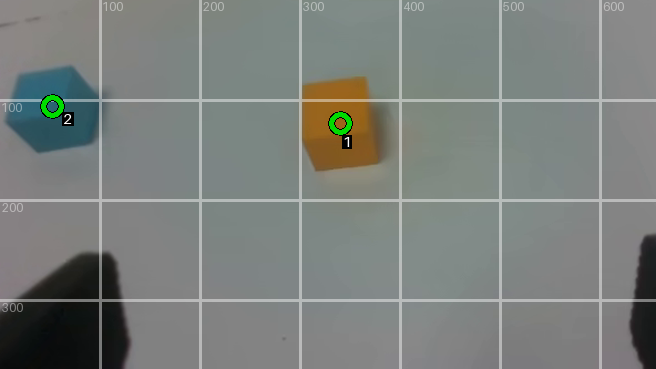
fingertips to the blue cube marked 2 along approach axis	239 mm
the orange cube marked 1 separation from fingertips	213 mm
